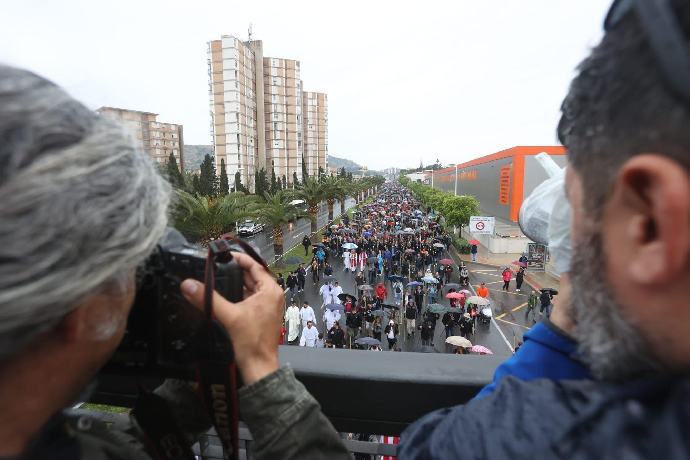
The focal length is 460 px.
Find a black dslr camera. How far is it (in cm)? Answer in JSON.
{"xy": [169, 311], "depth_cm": 49.2}
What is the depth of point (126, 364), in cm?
49.8
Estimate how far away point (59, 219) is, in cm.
41.3
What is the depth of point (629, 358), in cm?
40.7
